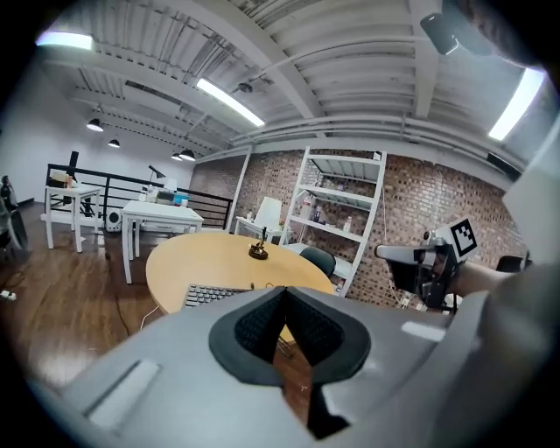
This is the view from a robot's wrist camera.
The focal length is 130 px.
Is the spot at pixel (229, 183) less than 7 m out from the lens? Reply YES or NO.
YES
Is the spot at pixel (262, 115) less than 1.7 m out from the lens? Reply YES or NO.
NO
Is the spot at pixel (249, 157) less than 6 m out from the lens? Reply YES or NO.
YES
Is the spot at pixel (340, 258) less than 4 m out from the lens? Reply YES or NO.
YES
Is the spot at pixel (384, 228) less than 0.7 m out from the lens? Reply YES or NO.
NO
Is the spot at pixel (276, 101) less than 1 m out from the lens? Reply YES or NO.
NO
